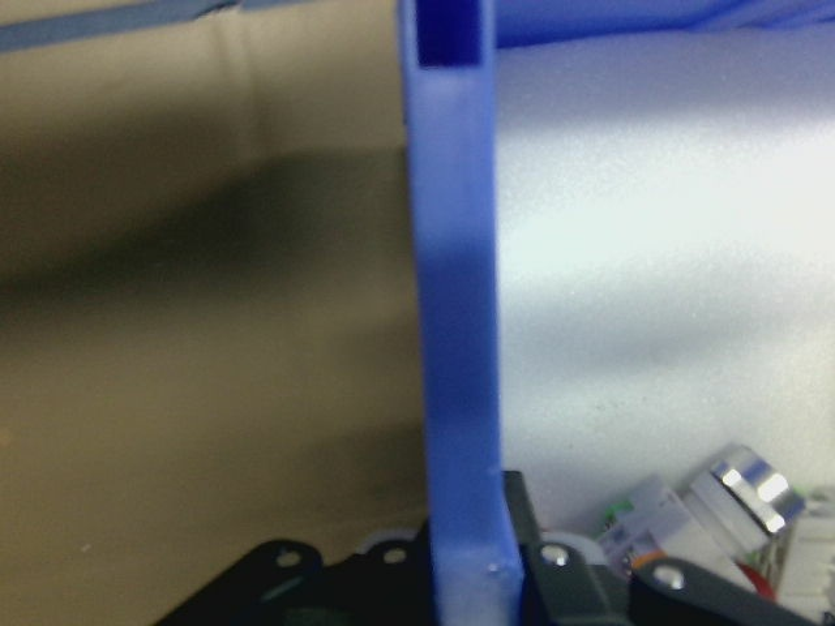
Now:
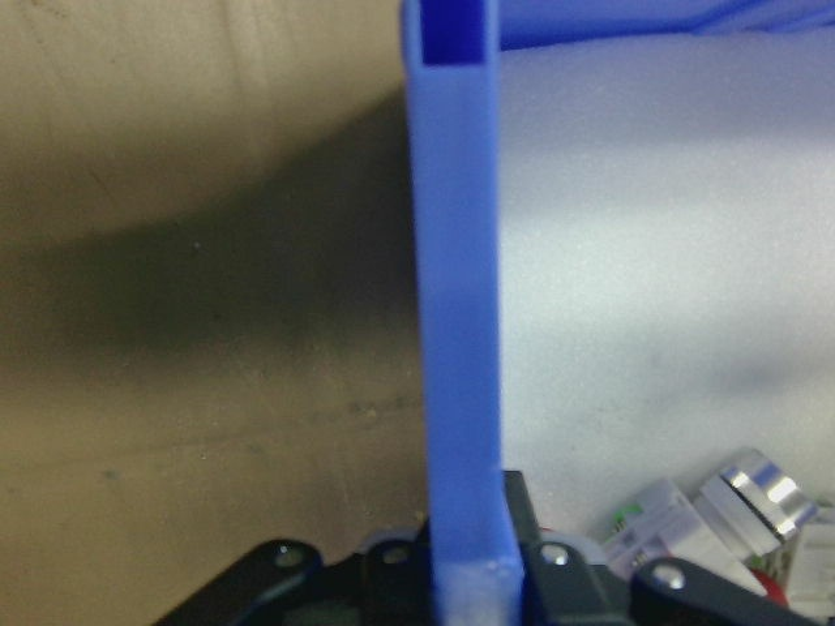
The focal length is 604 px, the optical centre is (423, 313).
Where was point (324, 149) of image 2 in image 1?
hidden
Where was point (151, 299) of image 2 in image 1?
hidden
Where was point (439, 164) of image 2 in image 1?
moved
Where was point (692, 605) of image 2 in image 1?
on the gripper
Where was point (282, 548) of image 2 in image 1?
on the gripper
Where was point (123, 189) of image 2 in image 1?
hidden
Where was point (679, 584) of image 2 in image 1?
on the gripper
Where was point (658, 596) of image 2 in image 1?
on the gripper
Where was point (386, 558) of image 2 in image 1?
on the gripper
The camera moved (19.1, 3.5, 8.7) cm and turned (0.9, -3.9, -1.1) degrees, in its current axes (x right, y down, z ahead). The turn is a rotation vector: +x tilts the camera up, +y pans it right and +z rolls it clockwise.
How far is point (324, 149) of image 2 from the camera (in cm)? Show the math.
Same point in image 1: hidden, so can't triangulate
Estimated depth: about 21.6 cm
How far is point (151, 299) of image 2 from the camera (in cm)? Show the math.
Same point in image 1: hidden, so can't triangulate
Estimated depth: about 22.4 cm
